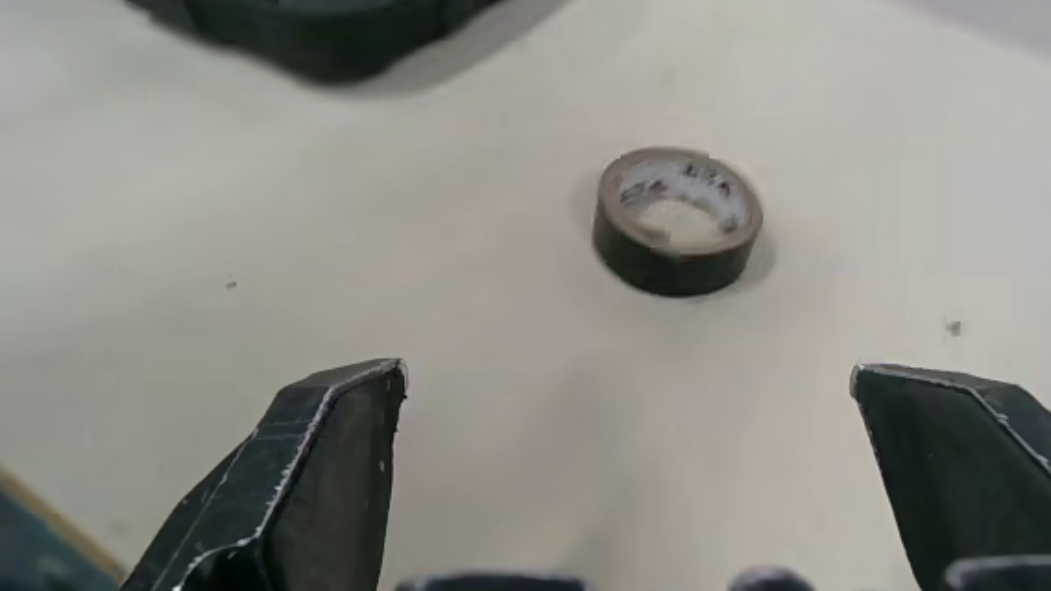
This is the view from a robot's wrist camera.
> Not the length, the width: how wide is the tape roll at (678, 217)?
Approx. 0.049 m.
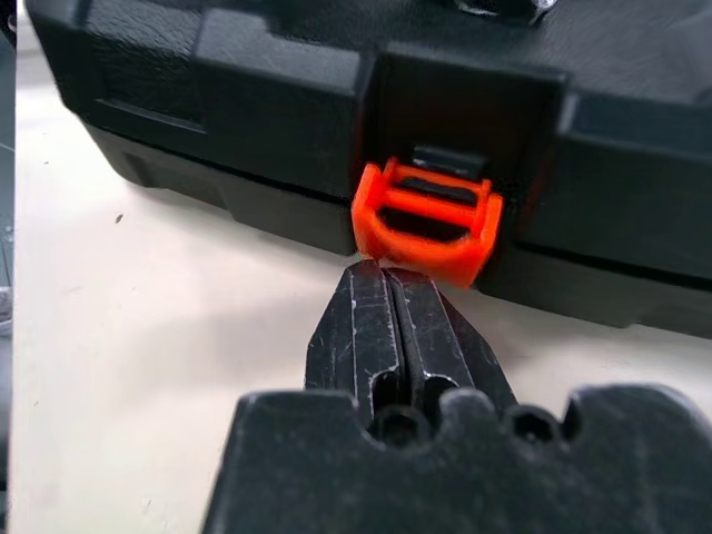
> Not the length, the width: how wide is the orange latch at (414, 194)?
Approx. 0.028 m.
